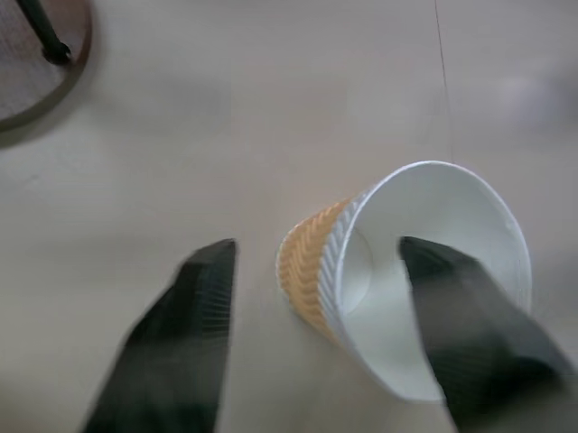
- How far is the spot at [197, 267] from me, looking through this camera?
- 8.0 cm
- Report the depth value at the spot at [163, 132].
- 16.6 cm
- closer one? the spot at [20, 148] / the spot at [465, 193]
- the spot at [465, 193]
- Give me the depth of the spot at [436, 74].
- 23.3 cm
- Estimate the camera's range to the spot at [57, 98].
- 15.0 cm
- How far is the spot at [57, 98] away from the spot at [163, 132]?
- 4.4 cm
- Kindly provide the distance between the spot at [450, 272] and the spot at [197, 267].
- 5.6 cm
- Guess how far the spot at [450, 272] is from the lens.
- 7.7 cm
